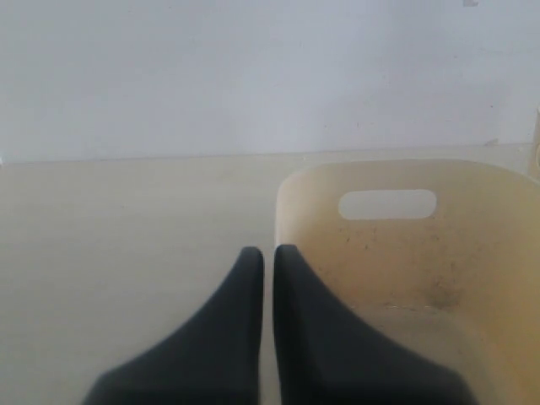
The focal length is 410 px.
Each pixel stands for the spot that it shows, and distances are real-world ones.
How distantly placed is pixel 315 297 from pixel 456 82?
68.0 cm

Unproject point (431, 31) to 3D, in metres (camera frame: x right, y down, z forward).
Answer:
(0.246, -0.229, 0.632)

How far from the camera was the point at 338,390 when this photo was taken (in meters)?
0.05

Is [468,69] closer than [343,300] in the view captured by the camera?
No

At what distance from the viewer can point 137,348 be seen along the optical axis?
14.16 inches

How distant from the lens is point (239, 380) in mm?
54

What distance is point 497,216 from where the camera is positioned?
335 millimetres

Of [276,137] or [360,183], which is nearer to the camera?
[360,183]

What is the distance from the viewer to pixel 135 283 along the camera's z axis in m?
0.43

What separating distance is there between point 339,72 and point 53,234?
470mm

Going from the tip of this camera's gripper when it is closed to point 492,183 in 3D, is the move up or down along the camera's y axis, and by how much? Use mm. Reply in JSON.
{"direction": "up", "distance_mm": 32}

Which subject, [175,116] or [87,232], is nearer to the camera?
[87,232]

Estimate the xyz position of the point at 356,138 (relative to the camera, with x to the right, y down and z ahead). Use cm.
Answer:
(15.2, -7.8, 71.9)

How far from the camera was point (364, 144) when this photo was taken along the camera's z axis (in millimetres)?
725

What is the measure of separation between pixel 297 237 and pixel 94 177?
1.467 ft

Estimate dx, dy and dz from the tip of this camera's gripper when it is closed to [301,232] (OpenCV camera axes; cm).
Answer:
(2.6, 0.9, 22.7)

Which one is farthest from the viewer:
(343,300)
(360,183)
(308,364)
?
(343,300)

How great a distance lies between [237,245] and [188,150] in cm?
28.6

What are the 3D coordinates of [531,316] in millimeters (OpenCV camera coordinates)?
(193, 98, 308)

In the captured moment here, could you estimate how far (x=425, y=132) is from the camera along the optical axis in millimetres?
717

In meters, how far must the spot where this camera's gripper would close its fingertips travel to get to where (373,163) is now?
0.24

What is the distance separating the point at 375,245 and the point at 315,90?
14.41 inches

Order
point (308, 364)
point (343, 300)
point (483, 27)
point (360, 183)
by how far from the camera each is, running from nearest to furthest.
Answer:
point (308, 364) → point (360, 183) → point (343, 300) → point (483, 27)

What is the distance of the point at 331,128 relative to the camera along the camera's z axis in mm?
708

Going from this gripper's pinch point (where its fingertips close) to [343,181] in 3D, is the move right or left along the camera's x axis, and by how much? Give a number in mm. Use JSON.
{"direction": "right", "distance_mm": 61}

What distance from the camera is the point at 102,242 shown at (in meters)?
0.50

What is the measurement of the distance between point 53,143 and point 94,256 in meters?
0.32
